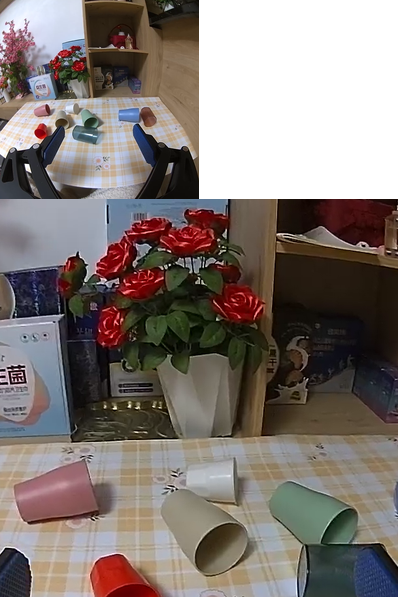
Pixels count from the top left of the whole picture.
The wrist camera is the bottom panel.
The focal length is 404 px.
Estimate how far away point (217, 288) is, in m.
0.545
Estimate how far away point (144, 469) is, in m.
0.647
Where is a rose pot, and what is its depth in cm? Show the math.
Position in the image: (193, 385)
Edges: (166, 401), (240, 392)
Size in pixels = √((240 − 166)² + (401 − 392)²) = 75 px
Physical size ≈ 13.7 cm
Distance = focal length × physical size / size in pixels = 404 × 13.7 / 75 = 73.8 cm
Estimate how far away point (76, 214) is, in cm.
84.5
